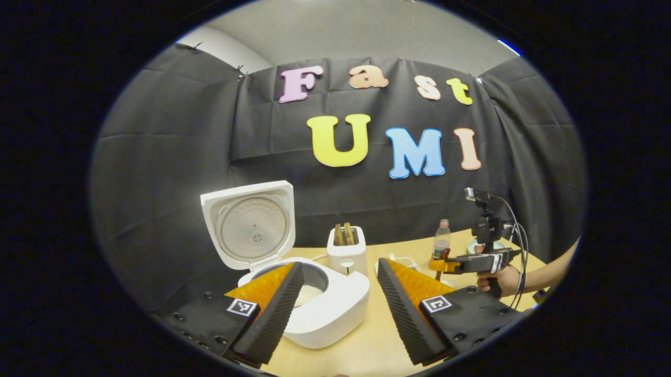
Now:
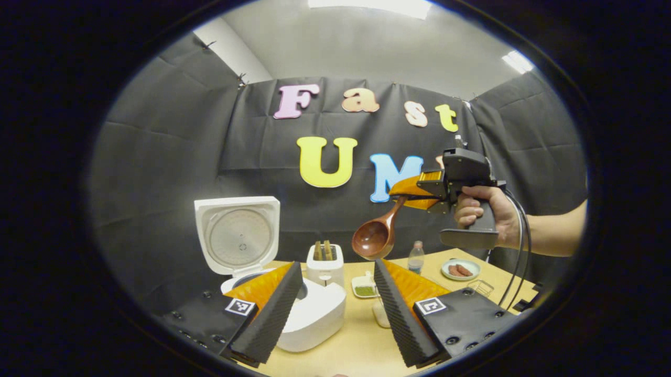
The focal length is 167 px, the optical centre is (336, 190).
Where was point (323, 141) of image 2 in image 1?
[334, 120]
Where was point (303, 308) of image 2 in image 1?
[322, 301]
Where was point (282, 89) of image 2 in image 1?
[284, 74]
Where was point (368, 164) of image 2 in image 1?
[384, 139]
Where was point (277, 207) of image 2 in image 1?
[290, 191]
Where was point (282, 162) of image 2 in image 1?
[294, 144]
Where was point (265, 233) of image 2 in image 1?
[280, 220]
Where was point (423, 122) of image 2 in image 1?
[436, 95]
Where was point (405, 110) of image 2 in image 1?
[416, 84]
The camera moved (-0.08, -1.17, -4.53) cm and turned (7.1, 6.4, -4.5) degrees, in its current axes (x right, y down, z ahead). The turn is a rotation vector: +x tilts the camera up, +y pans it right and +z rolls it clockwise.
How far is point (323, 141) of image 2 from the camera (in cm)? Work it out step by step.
In image 1: (334, 120)
Lens distortion: too large to triangulate
Estimated depth ~ 95.2 cm
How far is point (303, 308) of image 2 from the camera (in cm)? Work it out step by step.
In image 1: (322, 301)
Lens distortion: too large to triangulate
Estimated depth ~ 26.5 cm
